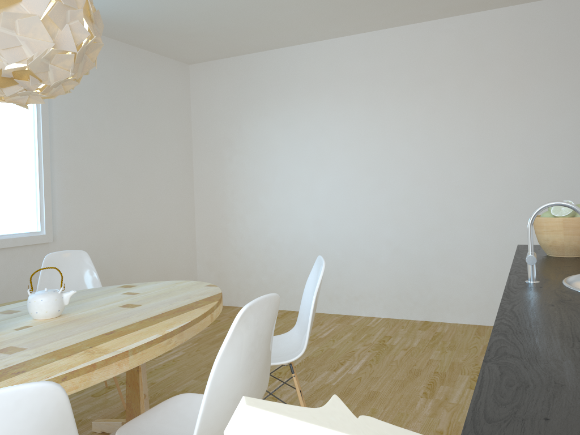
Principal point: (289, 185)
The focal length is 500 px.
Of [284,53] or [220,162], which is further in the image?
[220,162]

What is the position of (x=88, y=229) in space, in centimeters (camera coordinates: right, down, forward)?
(-174, 37, 431)

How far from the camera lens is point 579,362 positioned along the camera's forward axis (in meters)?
0.73

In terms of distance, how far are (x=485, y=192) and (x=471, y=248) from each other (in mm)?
498

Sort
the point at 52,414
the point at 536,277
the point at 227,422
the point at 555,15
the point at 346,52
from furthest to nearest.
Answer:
the point at 346,52, the point at 555,15, the point at 227,422, the point at 536,277, the point at 52,414

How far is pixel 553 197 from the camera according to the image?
4080 mm

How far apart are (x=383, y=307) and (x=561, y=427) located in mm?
4302

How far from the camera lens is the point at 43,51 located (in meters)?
1.71

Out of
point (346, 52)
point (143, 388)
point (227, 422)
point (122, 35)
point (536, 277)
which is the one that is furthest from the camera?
point (346, 52)

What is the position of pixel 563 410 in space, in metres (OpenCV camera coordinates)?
(0.32, 0.26, 0.58)

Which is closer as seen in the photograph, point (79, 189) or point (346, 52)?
point (79, 189)

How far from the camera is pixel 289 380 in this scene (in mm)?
3231

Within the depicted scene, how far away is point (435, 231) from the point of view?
177 inches

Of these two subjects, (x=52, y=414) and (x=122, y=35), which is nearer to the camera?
(x=52, y=414)

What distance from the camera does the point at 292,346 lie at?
8.06ft

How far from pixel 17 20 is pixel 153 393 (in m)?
2.35

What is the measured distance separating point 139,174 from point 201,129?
1.01m

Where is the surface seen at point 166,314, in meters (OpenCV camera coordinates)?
(-0.51, 0.54, 2.09)

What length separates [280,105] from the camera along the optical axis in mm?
5178

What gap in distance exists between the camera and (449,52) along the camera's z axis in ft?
14.5

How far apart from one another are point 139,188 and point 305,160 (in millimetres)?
1651

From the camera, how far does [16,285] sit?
3.70 meters

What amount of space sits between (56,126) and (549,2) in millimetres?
4132
